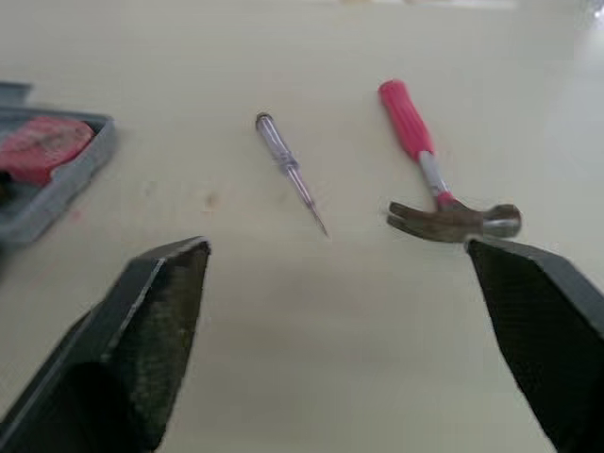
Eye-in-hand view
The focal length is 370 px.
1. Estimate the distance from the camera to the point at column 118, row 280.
6.7 centimeters.
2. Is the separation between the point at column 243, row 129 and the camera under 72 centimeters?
Yep.
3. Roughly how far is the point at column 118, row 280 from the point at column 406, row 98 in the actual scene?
31.2 centimeters.
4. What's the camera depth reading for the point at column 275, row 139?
30.0 centimeters.
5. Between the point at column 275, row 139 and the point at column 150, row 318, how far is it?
25.1 centimeters.
